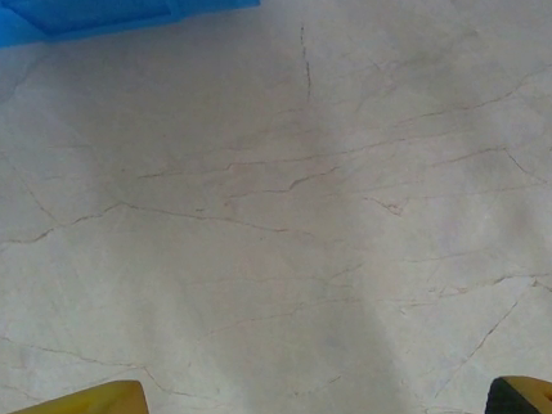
Prompt: Hey, which is nearer the camera, pixel (230, 37) or pixel (528, 336)?
Response: Pixel (528, 336).

Prompt: the depth at pixel (245, 55)?
Response: 27.8 cm.

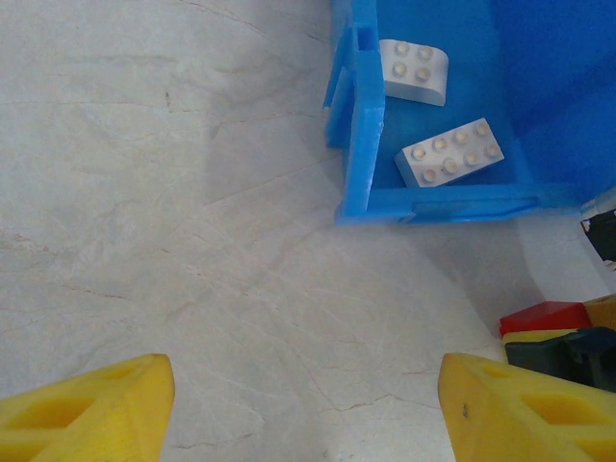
Prompt: Hey, which is nearer the camera, pixel (80, 36) or pixel (462, 207)?
Response: Pixel (462, 207).

Prompt: the depth at pixel (473, 194)?
Response: 21.2 cm.

